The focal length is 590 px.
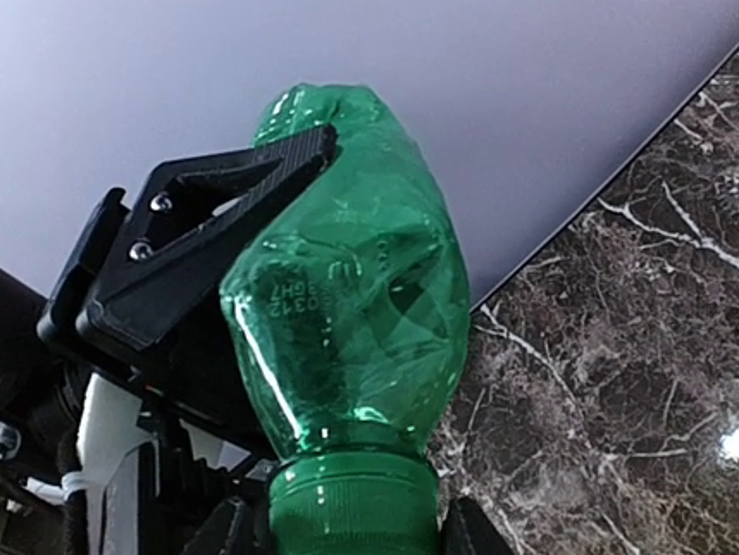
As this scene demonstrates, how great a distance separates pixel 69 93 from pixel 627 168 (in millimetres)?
529

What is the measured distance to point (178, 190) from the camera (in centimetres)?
17.9

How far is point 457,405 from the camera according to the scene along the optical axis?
0.550 m

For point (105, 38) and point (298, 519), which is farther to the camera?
point (105, 38)

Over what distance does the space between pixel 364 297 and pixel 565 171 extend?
0.535 m

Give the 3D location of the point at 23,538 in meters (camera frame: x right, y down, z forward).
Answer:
(-2.048, 1.620, 2.904)

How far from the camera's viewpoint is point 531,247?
2.088 ft

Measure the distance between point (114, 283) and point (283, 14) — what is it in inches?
14.16

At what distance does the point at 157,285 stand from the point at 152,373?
3.2 centimetres

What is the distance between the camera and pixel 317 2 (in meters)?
0.443

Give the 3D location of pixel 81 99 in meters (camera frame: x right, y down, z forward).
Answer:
(-0.239, -0.145, 0.434)

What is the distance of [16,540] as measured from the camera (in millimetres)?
2921

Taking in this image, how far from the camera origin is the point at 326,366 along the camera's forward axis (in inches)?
4.24

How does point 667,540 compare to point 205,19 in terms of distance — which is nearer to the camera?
point 667,540

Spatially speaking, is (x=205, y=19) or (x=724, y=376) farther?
(x=205, y=19)

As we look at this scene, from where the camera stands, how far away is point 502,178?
0.578 m

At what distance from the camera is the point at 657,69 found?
55.7cm

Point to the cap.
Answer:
[350,517]
